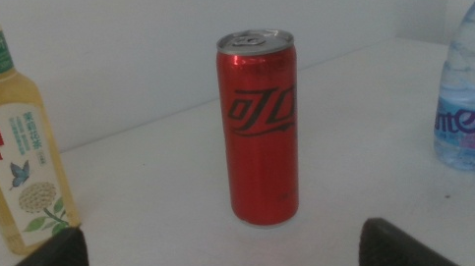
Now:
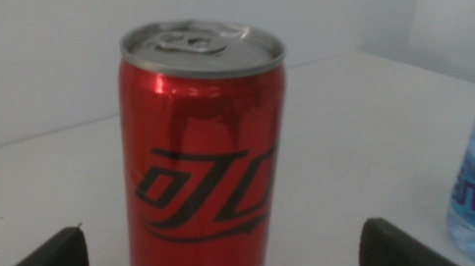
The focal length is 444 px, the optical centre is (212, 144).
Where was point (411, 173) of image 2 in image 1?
[419, 121]
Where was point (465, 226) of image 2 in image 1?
[441, 143]
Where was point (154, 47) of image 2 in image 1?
[232, 45]
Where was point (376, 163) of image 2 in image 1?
[393, 117]
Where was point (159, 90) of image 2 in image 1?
[235, 63]
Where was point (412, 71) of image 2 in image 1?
[439, 50]
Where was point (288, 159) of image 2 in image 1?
[327, 120]
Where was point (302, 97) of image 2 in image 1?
[342, 78]
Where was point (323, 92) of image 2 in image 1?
[359, 73]
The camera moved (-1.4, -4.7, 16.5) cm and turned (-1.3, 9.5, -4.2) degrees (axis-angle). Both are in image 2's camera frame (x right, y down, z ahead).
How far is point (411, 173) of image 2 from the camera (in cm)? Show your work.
Match in image 1: (419, 121)
Lens distortion: small
Corrected for the turn = (419, 121) rotated by (1.3, -9.5, 4.2) degrees = (337, 124)
Parallax in x = 337 - 411 = -74 px
Pixels from centre = 337 - 212 = 125 px
Depth = (focal length * move right - pixels from centre * move ahead) / parallax = (444 * (-1.4) - 125 * 16.5) / (-74) = (-621.6 - 2062.5) / (-74) = -2684.1 / (-74) = 36.3 cm
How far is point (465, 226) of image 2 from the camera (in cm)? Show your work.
Match in image 1: (441, 143)
Lens distortion: small
Corrected for the turn = (441, 143) rotated by (1.3, -9.5, 4.2) degrees = (354, 146)
Parallax in x = 354 - 465 = -111 px
Pixels from centre = 354 - 212 = 142 px
Depth = (focal length * move right - pixels from centre * move ahead) / parallax = (444 * (-1.4) - 142 * 16.5) / (-111) = (-621.6 - 2343) / (-111) = -2964.6 / (-111) = 26.7 cm
